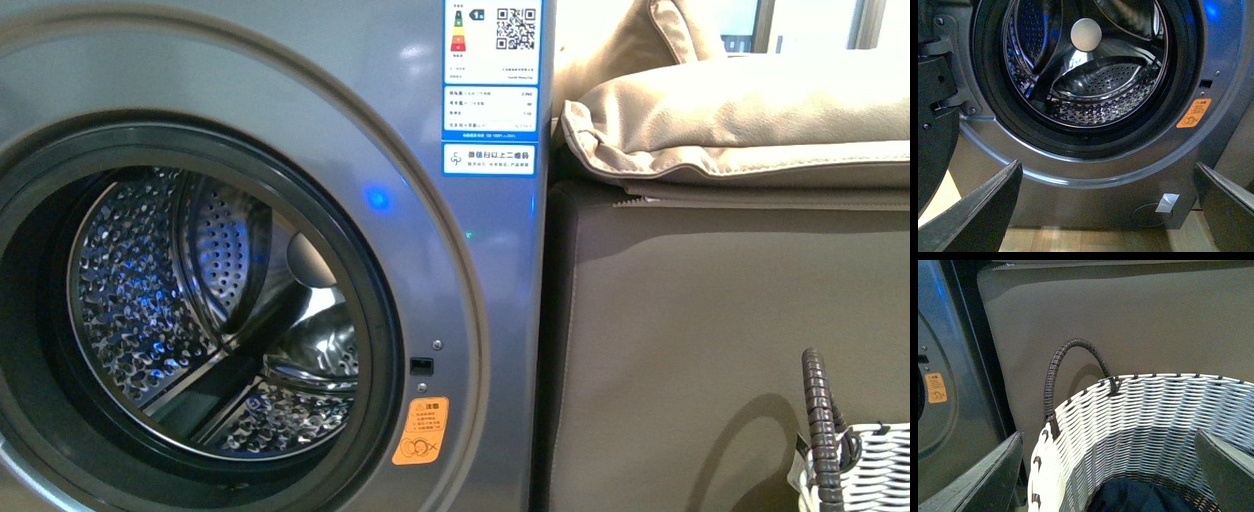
Assess if the point at column 1232, row 231 is at a larger distance from the camera than the point at column 1129, row 151.
No.
Assess if the point at column 1242, row 15 is at a larger distance from the camera than the point at column 966, row 207.
Yes.
Assess if the point at column 1192, row 18 is at a larger distance from the camera than the point at column 1102, row 168.
No.
How far away does the point at column 1230, row 92 sit from the point where this was shot? Measure in cm.
~35.8 centimeters.
How far is the point at column 966, row 207 away from the point at column 1192, row 18? Measure in cm.
~35.7 centimeters.
